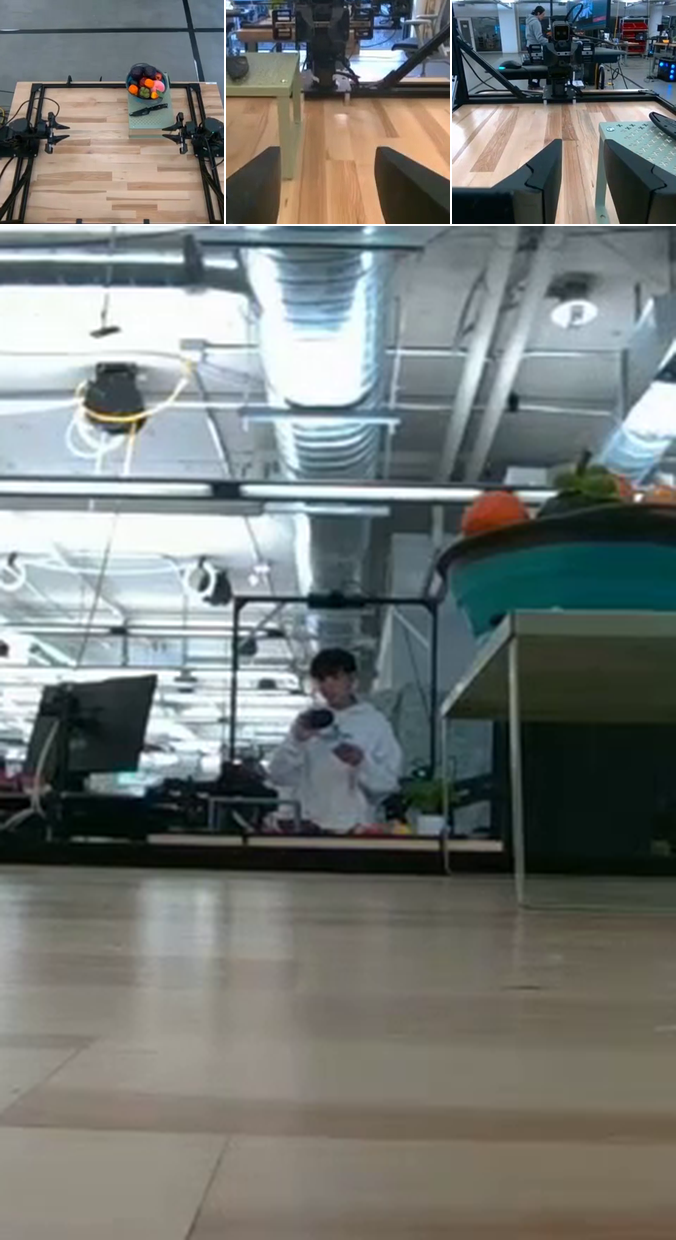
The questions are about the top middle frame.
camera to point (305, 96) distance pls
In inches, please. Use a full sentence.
Relative to the camera, point (305, 96) sits at a depth of 29.5 in.
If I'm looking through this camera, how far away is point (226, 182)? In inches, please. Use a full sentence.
Seen from the camera, point (226, 182) lies at a depth of 2.9 in.
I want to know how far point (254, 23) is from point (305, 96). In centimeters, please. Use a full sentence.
Measured in 3D, the distance from point (254, 23) to point (305, 96) is 174.4 cm.
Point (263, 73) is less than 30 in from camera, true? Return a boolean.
True
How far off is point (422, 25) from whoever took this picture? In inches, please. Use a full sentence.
The z-distance from the camera to point (422, 25) is 124.6 in.
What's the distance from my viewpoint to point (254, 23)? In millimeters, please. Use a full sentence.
From the viewpoint of this photo, point (254, 23) is 2284 mm away.
